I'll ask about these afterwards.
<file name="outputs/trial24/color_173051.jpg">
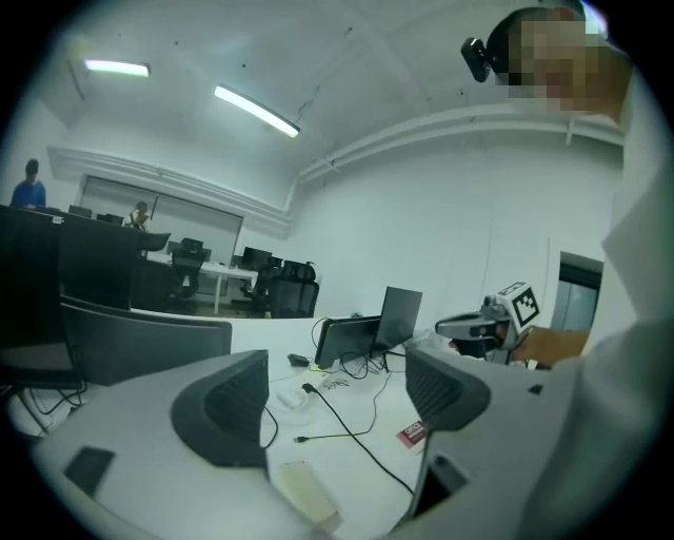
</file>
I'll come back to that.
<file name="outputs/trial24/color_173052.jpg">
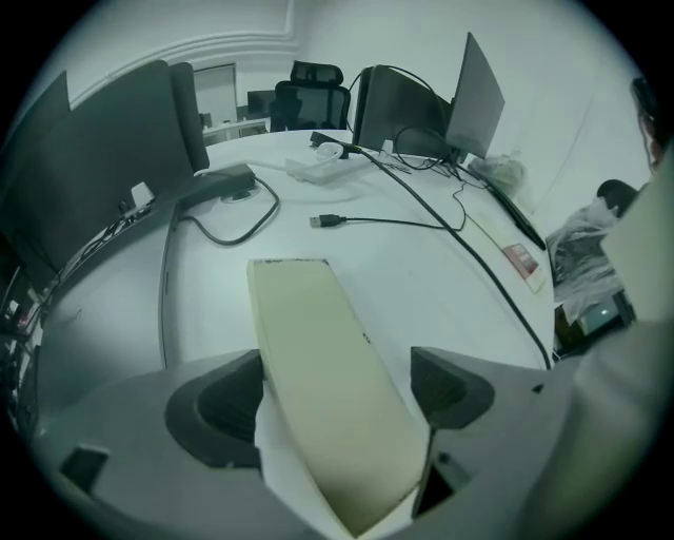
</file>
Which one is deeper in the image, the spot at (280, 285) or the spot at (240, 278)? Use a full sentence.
From the camera's viewpoint, the farther of the spot at (240, 278) and the spot at (280, 285) is the spot at (240, 278).
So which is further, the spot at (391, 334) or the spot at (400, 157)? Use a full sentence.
In this photo, of the spot at (391, 334) and the spot at (400, 157), the more distant one is the spot at (400, 157).
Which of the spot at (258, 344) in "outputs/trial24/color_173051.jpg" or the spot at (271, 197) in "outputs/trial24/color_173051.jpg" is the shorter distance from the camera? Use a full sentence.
Of the spot at (258, 344) in "outputs/trial24/color_173051.jpg" and the spot at (271, 197) in "outputs/trial24/color_173051.jpg", the lower depth value goes to the spot at (258, 344) in "outputs/trial24/color_173051.jpg".
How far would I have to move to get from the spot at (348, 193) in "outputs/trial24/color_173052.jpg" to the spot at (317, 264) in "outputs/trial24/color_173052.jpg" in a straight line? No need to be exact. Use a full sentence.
From the spot at (348, 193) in "outputs/trial24/color_173052.jpg" to the spot at (317, 264) in "outputs/trial24/color_173052.jpg" it is 0.2 m.
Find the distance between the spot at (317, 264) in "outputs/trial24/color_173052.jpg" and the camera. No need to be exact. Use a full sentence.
The z-distance from the camera to the spot at (317, 264) in "outputs/trial24/color_173052.jpg" is 0.1 m.
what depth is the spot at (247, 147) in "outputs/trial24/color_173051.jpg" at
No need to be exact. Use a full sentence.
The distance between the lens and the spot at (247, 147) in "outputs/trial24/color_173051.jpg" is 2.5 m.
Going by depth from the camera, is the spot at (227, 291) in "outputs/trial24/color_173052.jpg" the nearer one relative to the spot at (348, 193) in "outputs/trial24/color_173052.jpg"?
Yes.
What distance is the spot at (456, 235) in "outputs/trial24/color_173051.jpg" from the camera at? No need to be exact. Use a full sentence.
The spot at (456, 235) in "outputs/trial24/color_173051.jpg" has a depth from the camera of 1.3 m.
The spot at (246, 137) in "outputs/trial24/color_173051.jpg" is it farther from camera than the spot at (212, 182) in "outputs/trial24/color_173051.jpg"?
Yes.
